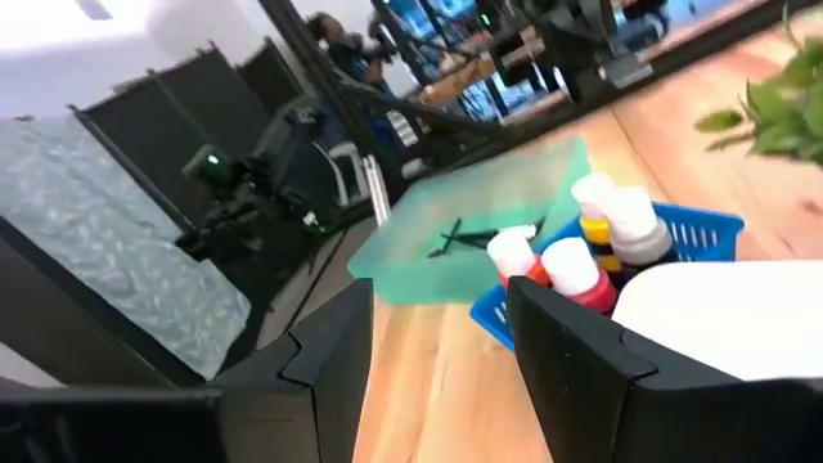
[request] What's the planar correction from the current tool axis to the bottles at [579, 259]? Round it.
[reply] Right: 9 cm, down: 5 cm.
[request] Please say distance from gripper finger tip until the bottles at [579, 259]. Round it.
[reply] 16 cm.
